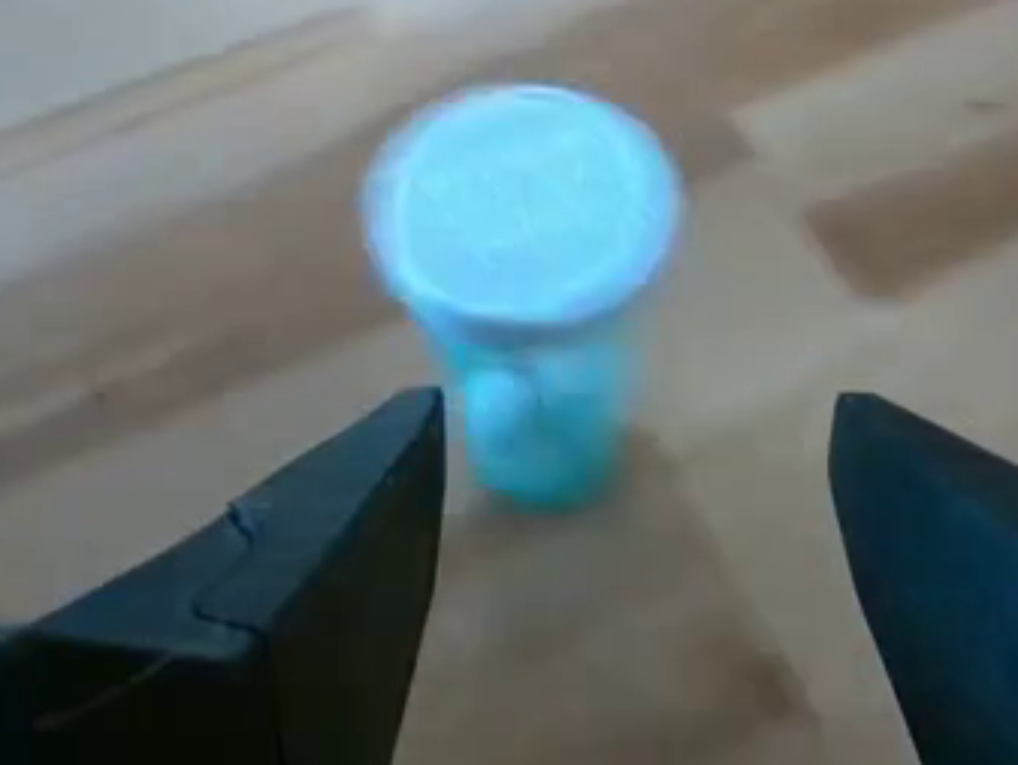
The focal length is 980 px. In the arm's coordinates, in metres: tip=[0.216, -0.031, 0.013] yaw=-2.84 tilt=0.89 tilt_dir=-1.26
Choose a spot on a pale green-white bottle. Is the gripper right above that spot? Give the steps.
Pale green-white bottle: at (521, 291)
Going straight down, the gripper lands at: (644, 527)
Error right in the image ≈ -0.014 m
Error up in the image ≈ 0.006 m
Image right, in the arm's axes = (cos(yaw), sin(yaw)) = (cos(-2.84), sin(-2.84)) = (-0.955, -0.297)
Image up, in the arm's axes = (-sin(yaw), cos(yaw)) = (0.297, -0.955)
Move = error right × image right + error up × image up = -0.014 × (-0.955, -0.297) + 0.006 × (0.297, -0.955) = (0.015, -0.002) m
New position = tip + move = (0.216, -0.031) + (0.015, -0.002) = (0.231, -0.033) m
Distance to move = √(0.015² + (-0.002)²) = 0.015 m
Lined up (within 0.02 m)? 0.015 < 0.02, so yes
